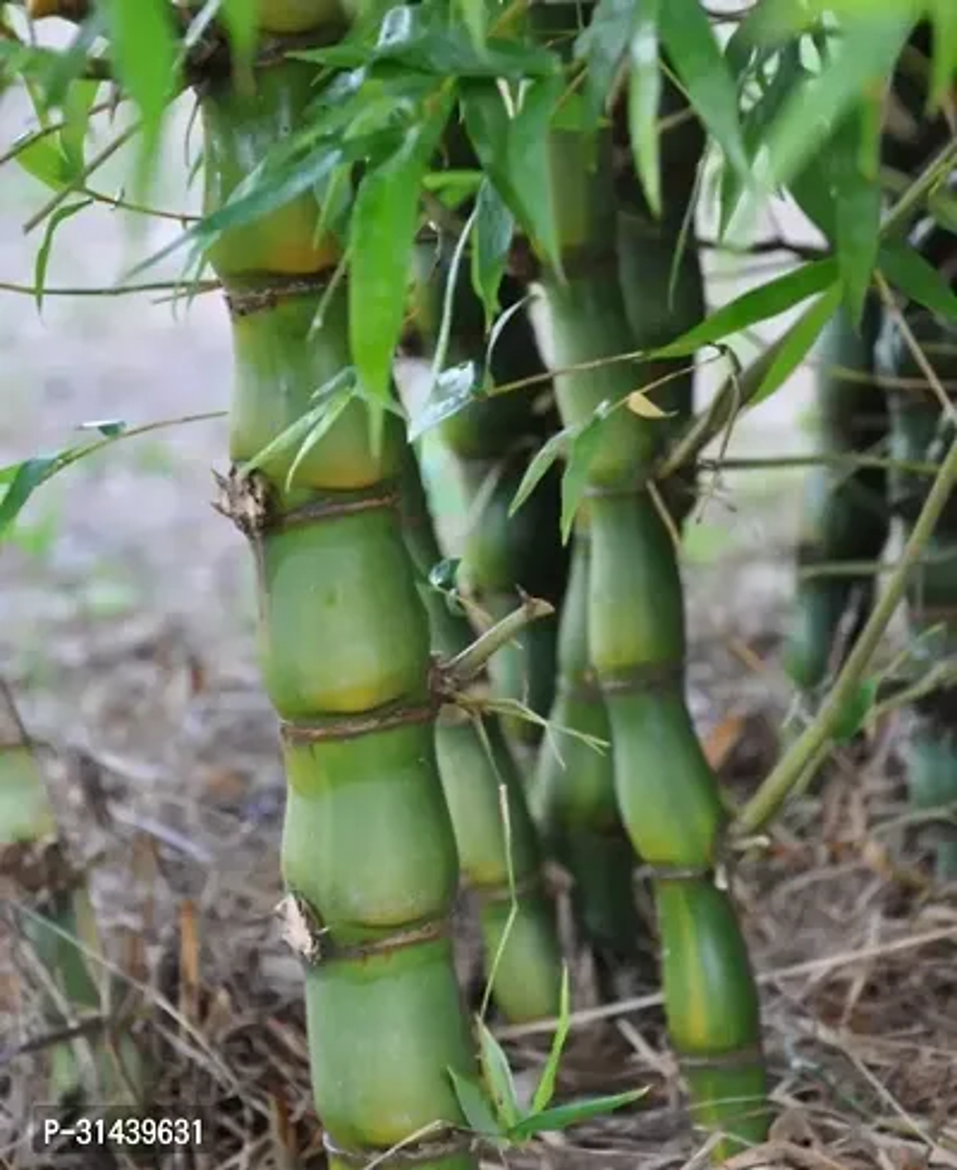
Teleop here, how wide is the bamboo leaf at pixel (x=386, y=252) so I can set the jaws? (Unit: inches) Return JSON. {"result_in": 0.8}
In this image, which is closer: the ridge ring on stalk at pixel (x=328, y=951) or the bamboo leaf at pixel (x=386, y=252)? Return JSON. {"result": "bamboo leaf"}
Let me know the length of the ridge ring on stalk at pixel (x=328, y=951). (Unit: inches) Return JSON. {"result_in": 2.5}
